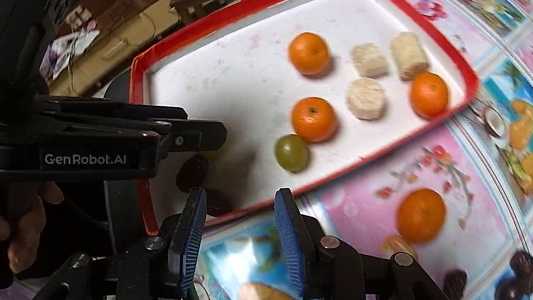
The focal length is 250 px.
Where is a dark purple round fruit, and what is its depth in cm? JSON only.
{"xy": [192, 172], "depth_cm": 19.4}
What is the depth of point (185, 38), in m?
0.274
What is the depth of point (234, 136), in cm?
21.5
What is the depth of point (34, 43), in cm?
7.8
